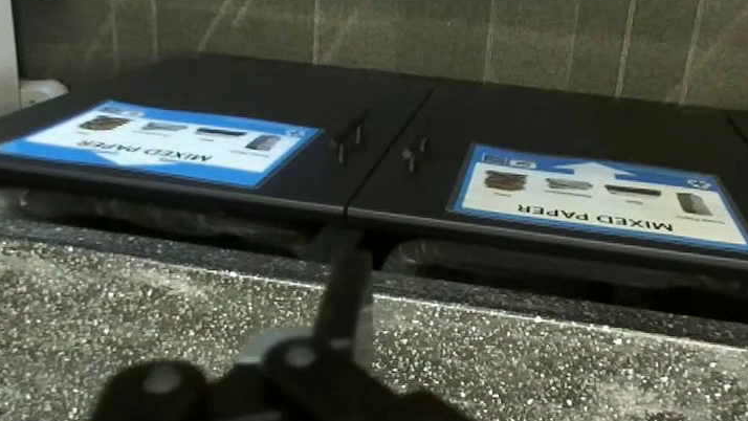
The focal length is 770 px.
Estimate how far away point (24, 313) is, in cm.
58.8
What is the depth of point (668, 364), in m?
0.518
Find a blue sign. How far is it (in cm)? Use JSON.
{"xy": [215, 149], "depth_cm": 84.9}
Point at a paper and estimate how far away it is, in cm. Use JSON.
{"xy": [615, 198], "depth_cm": 79.9}
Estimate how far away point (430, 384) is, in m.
0.553
